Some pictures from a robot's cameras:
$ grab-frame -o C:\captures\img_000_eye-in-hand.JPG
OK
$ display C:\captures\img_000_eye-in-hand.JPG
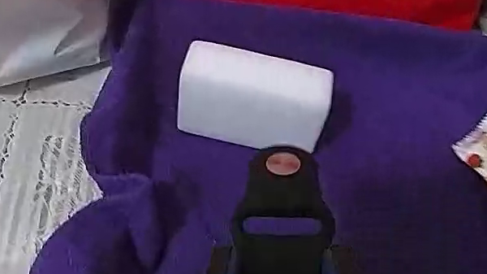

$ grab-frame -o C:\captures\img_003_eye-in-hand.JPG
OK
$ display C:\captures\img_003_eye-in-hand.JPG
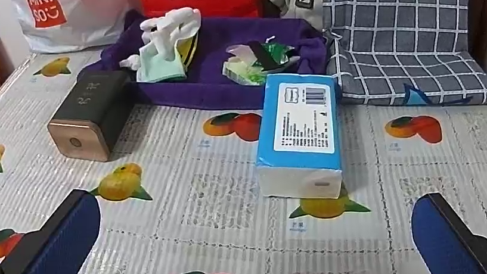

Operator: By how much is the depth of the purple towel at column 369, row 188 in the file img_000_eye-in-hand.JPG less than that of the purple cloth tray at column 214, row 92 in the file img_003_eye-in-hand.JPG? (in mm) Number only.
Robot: 219
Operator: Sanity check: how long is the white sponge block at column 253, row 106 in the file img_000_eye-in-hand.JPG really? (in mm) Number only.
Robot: 82
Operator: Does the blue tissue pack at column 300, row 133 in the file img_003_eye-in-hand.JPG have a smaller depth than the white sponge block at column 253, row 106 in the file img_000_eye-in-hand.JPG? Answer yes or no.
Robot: no
